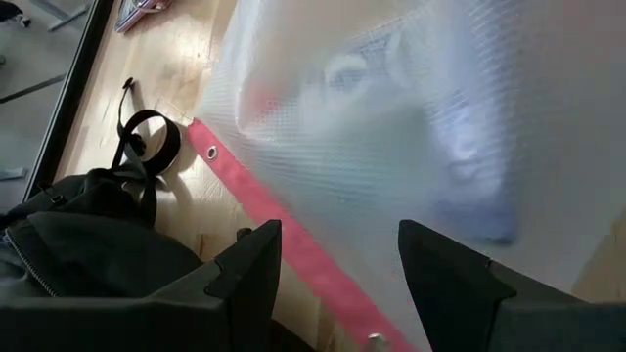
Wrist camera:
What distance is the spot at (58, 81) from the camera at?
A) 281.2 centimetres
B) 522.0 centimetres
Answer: A) 281.2 centimetres
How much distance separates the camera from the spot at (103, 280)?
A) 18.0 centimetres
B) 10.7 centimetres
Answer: A) 18.0 centimetres
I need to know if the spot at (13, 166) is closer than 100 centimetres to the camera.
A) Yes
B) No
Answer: B) No
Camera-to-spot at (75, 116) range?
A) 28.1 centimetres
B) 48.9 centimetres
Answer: B) 48.9 centimetres
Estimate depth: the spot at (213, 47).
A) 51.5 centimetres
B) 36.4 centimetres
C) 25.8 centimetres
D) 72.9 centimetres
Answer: B) 36.4 centimetres
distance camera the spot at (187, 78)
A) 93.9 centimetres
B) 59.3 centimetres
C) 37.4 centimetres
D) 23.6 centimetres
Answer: C) 37.4 centimetres
